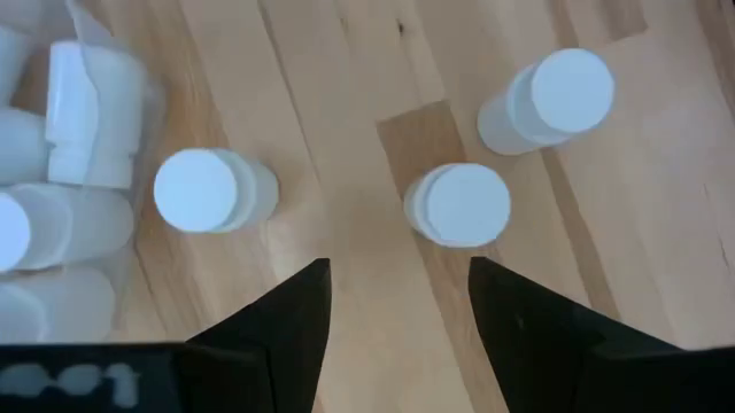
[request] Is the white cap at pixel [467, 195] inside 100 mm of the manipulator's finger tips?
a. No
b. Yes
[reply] b.
